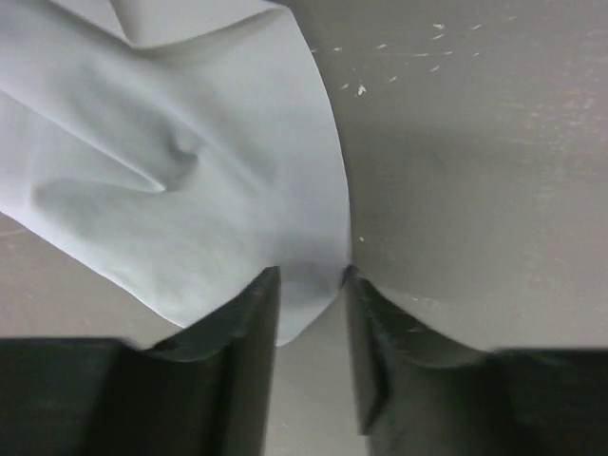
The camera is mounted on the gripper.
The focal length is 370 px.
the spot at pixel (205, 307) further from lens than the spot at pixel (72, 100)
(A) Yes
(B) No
(A) Yes

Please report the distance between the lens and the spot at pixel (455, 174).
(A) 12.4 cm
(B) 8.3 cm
(A) 12.4 cm

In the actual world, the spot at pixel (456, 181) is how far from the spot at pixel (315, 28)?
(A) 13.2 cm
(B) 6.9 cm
(B) 6.9 cm

